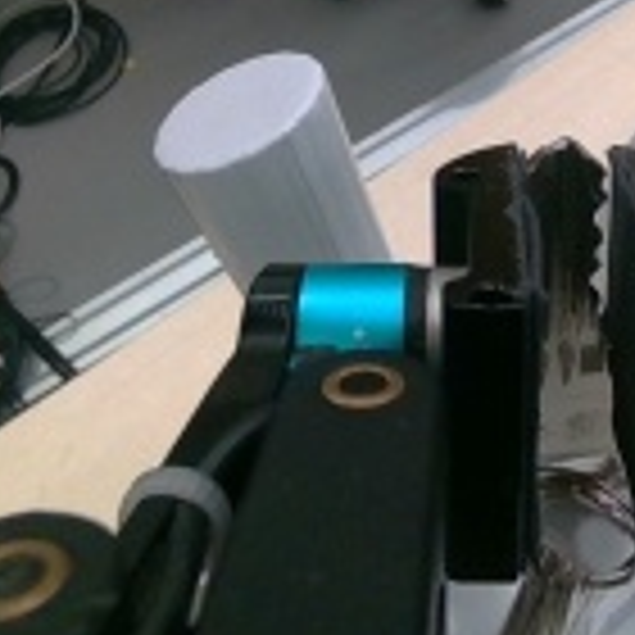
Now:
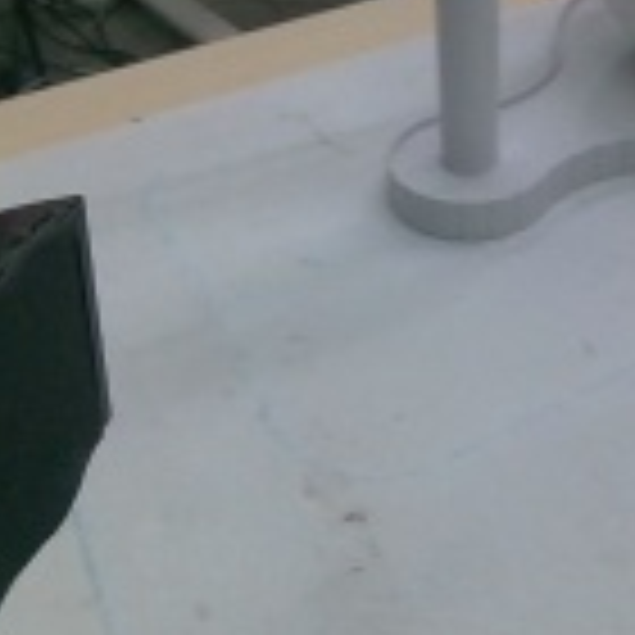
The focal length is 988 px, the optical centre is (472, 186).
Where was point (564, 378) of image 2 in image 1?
out of view
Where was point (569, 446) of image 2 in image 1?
out of view
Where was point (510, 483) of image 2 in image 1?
out of view
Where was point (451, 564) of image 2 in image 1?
out of view
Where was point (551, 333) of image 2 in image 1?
out of view
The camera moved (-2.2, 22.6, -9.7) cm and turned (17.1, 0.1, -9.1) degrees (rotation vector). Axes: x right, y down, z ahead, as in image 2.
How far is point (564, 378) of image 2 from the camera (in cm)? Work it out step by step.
Match in image 1: out of view, so can't triangulate
Depth by eye ~ 28.0 cm
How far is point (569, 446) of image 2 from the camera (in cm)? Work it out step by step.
Match in image 1: out of view, so can't triangulate
Depth by eye ~ 26.1 cm
